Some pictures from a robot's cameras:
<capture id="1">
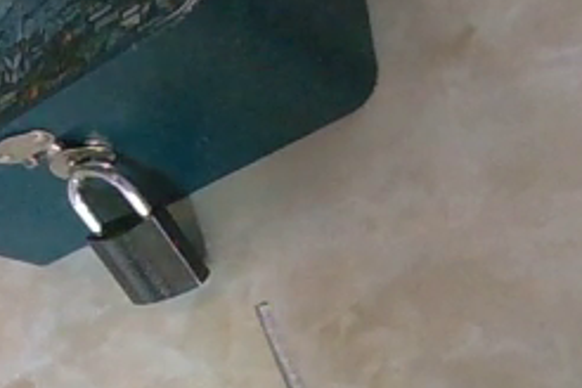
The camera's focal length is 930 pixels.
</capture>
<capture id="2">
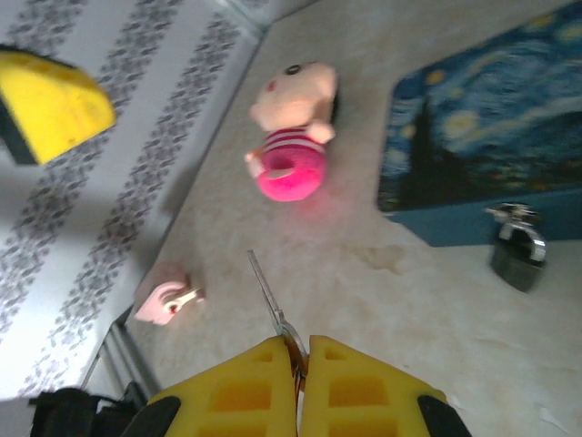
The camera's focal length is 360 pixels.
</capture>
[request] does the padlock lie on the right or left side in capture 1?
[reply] left
